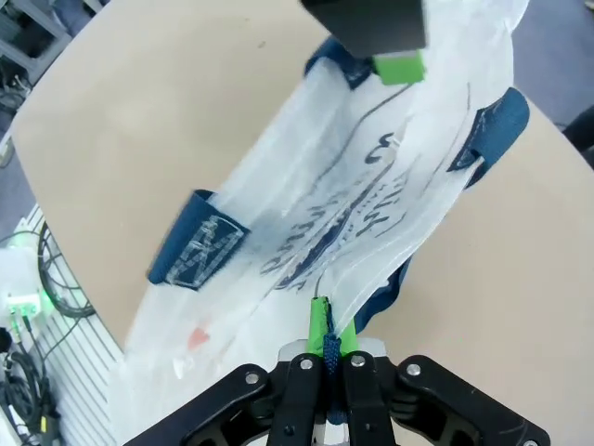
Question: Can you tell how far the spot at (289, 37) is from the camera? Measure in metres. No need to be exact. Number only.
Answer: 0.39

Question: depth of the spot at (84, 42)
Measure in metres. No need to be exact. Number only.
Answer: 0.44

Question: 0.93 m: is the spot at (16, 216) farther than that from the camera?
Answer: Yep.

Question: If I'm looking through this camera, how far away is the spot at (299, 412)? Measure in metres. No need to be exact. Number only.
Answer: 0.08

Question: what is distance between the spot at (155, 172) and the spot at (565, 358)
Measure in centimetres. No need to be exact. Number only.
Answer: 59

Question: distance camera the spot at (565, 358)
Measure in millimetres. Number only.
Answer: 311

